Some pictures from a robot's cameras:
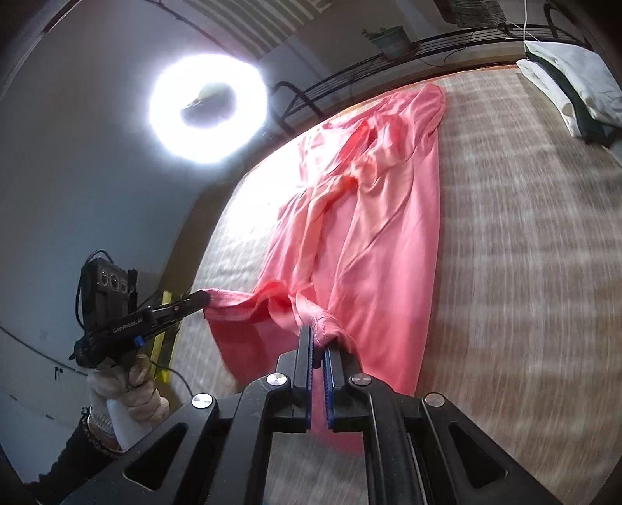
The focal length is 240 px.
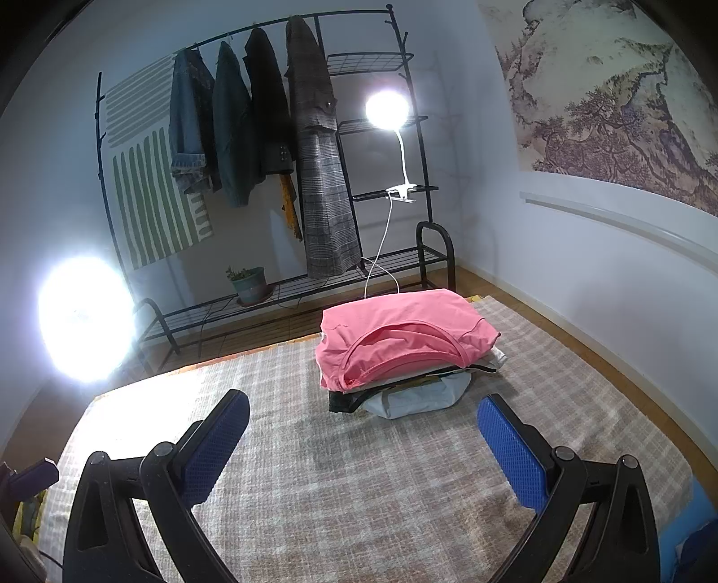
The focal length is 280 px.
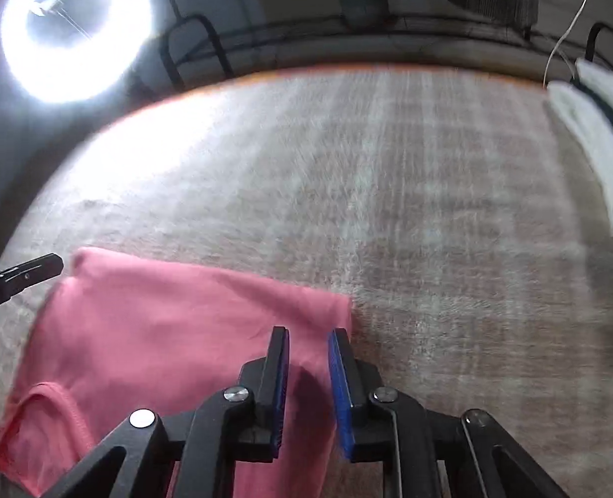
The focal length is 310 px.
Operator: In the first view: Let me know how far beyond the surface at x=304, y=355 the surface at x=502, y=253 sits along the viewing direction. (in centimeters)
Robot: 3.2 centimeters
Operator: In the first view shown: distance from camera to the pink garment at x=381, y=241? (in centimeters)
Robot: 20.5 centimeters
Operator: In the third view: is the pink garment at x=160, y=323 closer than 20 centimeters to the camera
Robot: yes
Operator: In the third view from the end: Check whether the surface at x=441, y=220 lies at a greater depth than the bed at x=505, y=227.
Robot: yes
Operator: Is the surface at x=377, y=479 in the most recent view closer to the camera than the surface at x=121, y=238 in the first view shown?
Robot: yes
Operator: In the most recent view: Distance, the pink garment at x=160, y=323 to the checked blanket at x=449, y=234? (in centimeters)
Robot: 16.3 centimeters
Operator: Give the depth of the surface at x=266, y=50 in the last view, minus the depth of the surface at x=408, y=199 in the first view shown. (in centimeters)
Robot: 93.0 centimeters
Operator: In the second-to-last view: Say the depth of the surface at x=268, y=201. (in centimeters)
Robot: 131.9 centimeters
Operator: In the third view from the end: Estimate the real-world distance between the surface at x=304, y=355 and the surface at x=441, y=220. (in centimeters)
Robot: 15.6 centimeters
